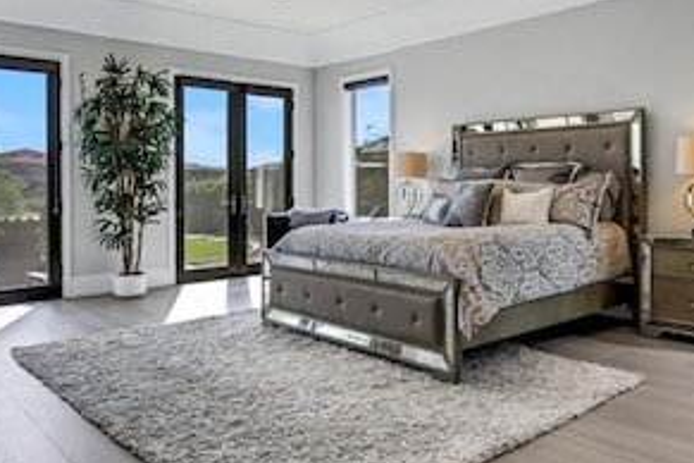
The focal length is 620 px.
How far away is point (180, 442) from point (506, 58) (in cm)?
461

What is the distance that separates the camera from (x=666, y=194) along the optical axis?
4.75 m

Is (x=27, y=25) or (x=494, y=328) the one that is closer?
(x=494, y=328)

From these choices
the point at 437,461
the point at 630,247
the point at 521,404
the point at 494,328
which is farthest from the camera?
the point at 630,247

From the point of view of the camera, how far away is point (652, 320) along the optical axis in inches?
175

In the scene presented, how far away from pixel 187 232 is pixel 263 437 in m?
4.91

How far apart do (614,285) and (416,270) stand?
1968 mm

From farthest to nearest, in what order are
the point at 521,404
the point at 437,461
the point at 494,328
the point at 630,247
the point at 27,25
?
the point at 27,25 → the point at 630,247 → the point at 494,328 → the point at 521,404 → the point at 437,461

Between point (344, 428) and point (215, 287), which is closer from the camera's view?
point (344, 428)

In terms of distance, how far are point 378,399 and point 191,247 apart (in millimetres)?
4706

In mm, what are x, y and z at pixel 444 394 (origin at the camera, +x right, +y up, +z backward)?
(537, -849, -3341)

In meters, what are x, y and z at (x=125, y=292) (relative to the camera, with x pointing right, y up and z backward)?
(-2.17, -0.57, -6.55)

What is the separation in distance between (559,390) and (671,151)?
2.46 metres

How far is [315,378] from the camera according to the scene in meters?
3.67

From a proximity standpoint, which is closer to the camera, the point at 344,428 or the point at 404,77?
the point at 344,428

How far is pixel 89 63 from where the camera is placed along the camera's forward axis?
21.7 ft

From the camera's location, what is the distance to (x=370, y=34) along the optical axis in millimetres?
7086

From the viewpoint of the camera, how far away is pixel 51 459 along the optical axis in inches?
110

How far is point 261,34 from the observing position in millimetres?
7406

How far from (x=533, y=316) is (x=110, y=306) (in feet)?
13.0

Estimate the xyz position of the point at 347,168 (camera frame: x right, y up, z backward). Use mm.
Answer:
(44, 833, -7950)

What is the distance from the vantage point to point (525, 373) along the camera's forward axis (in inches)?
145

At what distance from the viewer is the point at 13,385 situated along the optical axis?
12.4 feet
